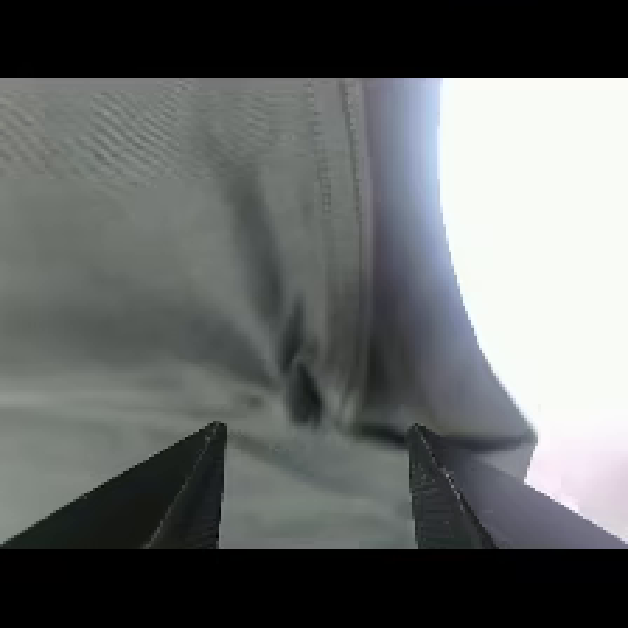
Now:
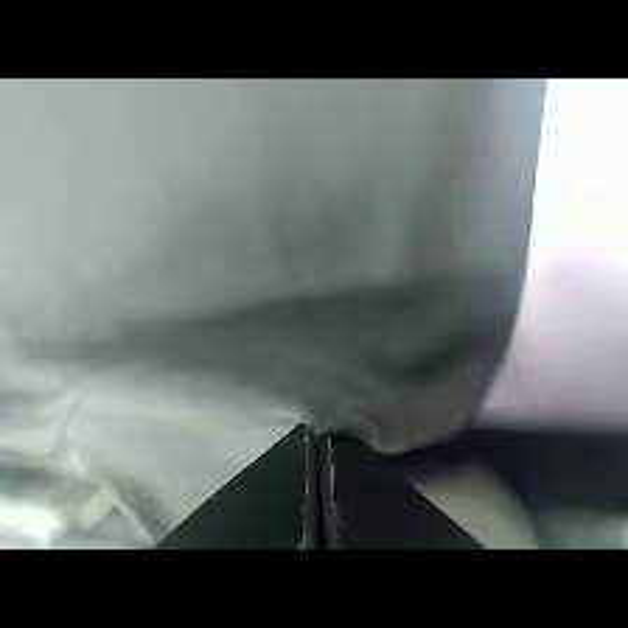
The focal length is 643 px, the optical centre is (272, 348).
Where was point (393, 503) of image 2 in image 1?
on the gripper
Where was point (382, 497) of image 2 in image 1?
on the gripper
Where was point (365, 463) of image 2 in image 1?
on the gripper
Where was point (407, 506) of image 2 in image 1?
on the gripper
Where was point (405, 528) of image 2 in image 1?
on the gripper
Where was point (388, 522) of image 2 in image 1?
on the gripper
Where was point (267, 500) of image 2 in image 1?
on the gripper
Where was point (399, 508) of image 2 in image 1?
on the gripper
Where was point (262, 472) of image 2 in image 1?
on the gripper
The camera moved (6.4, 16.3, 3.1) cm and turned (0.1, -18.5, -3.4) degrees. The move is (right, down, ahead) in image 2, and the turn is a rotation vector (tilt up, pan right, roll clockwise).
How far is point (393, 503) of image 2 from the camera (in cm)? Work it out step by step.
In image 1: it moves with the camera, so can't triangulate
Estimated depth ≈ 11.5 cm
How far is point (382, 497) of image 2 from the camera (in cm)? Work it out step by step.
In image 1: it moves with the camera, so can't triangulate
Estimated depth ≈ 11.7 cm
